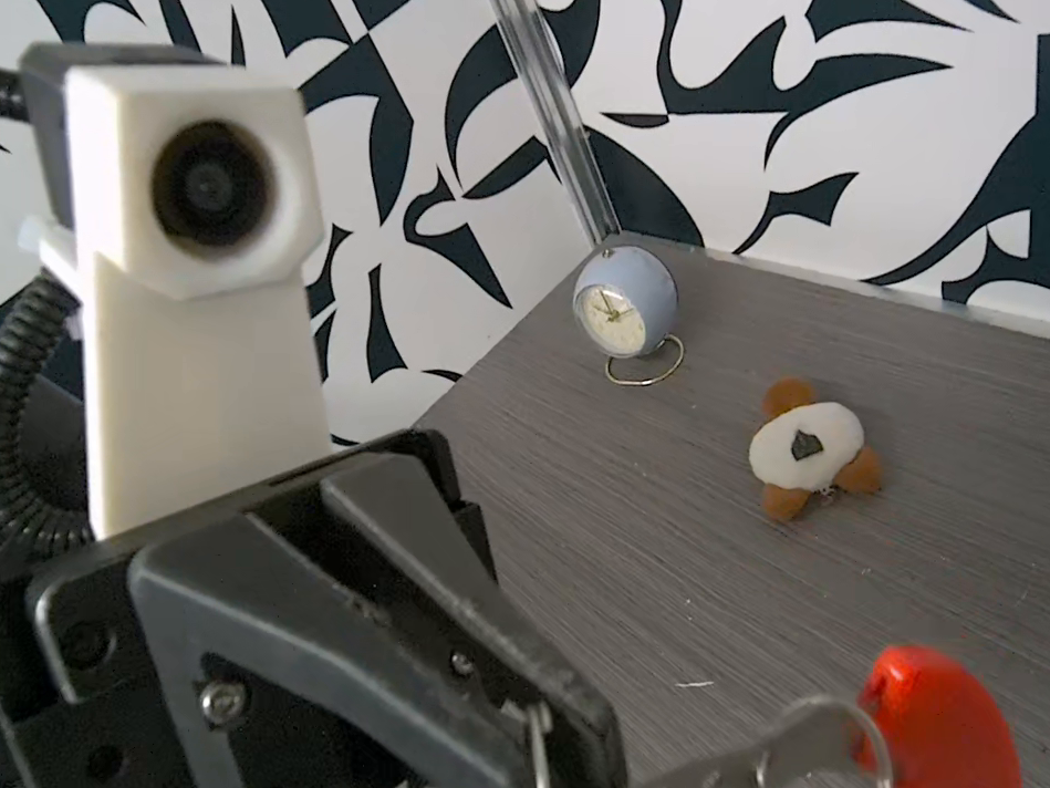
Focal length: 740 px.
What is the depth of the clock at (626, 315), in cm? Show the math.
Actual size ~ 8.9 cm
Edges: (584, 332), (677, 297)
Size in the image = sqrt((677 - 584)**2 + (332 - 297)**2) = 99 px
Depth = focal length * actual size / size in the image = 740 * 8.9 / 99 = 66.5 cm
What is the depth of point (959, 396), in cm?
51.5
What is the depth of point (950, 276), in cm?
59.0
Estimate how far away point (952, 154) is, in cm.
52.7
